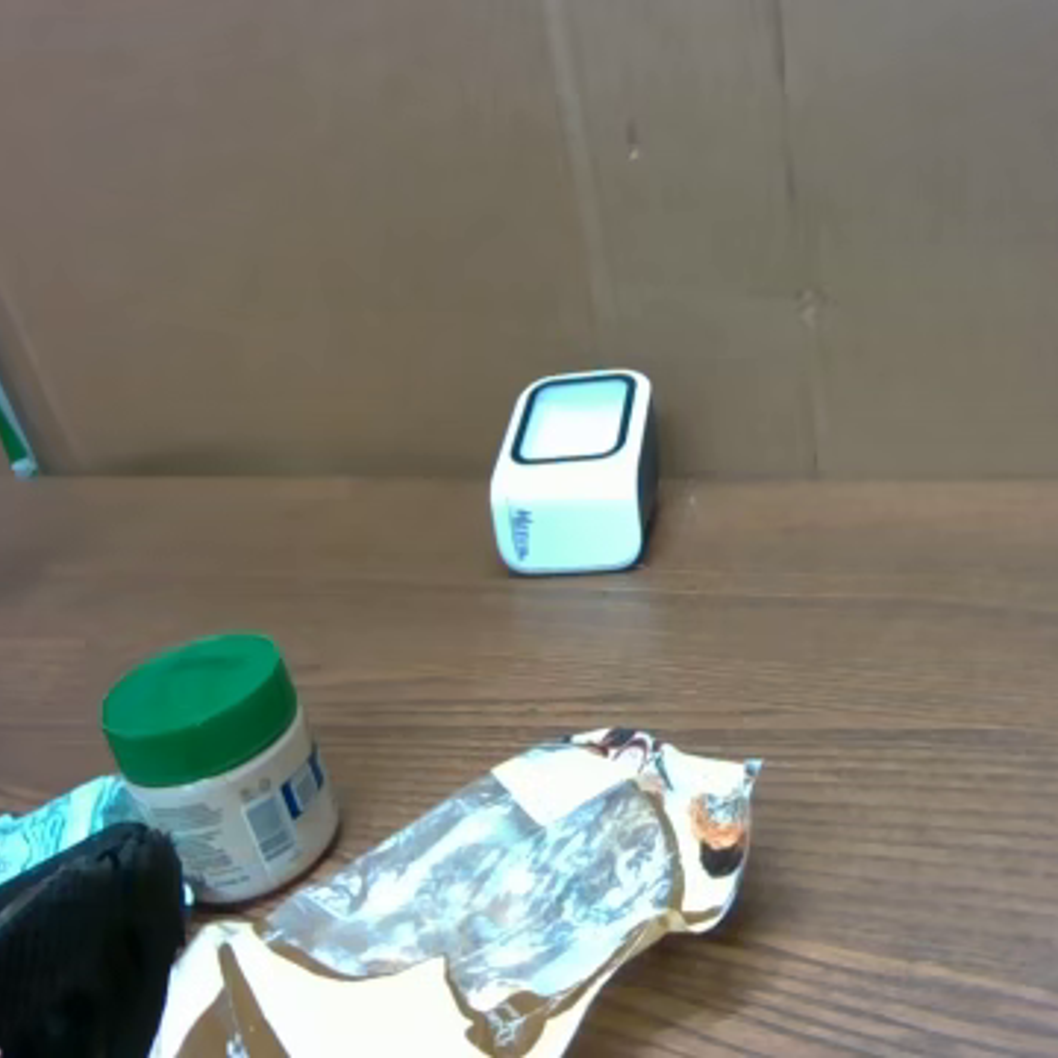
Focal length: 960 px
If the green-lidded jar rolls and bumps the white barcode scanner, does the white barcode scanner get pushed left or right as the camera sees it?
right
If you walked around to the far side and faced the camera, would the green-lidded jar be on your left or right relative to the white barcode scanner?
right
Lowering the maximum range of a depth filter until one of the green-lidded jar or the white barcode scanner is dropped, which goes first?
the white barcode scanner
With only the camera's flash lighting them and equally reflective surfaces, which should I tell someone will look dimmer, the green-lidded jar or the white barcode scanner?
the white barcode scanner
